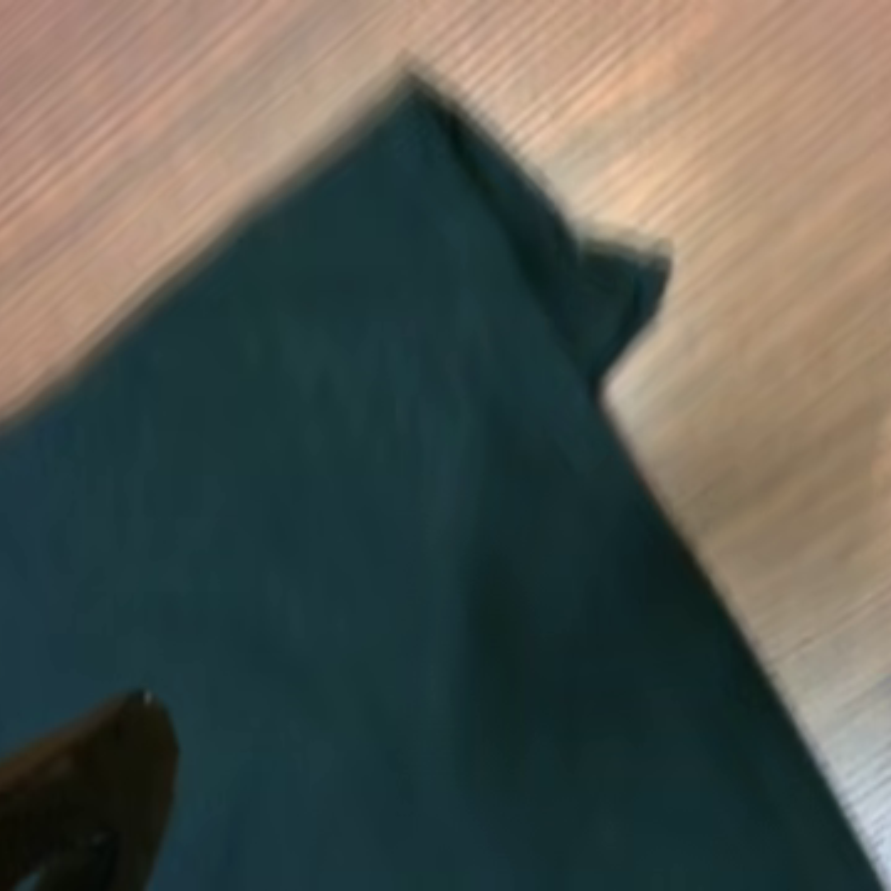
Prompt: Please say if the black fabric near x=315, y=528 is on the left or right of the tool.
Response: Left

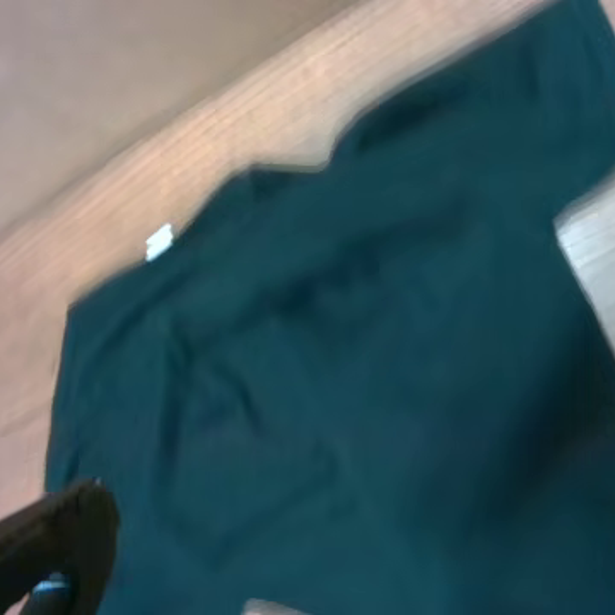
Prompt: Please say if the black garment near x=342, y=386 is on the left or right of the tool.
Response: Left

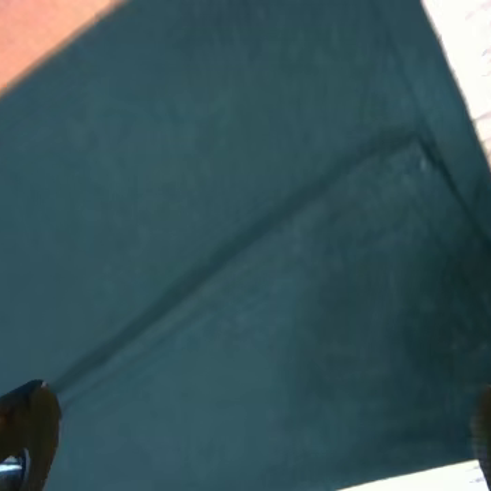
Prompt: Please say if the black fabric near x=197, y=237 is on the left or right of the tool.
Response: Left

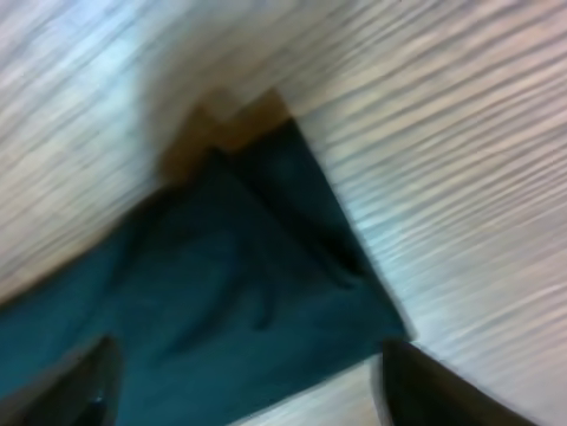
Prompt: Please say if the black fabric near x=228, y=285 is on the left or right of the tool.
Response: Left

